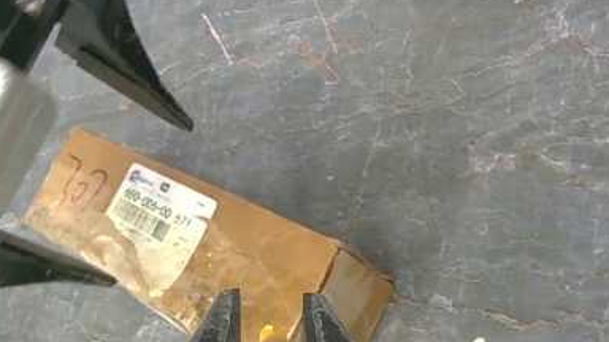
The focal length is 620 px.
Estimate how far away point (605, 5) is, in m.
0.333
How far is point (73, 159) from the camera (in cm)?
40.0
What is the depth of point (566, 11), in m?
0.343
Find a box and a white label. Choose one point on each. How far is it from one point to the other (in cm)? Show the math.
Box: pixel (180, 241), depth: about 33.3 cm
White label: pixel (162, 214), depth: about 34.6 cm
Difference in the image plane: about 1.9 cm
Depth difference = 34.6 - 33.3 = 1.3 cm
Straight-line distance = sqrt(difference in the image plane^2 + depth difference^2) = sqrt(1.9^2 + 1.3^2) = 2.3 cm
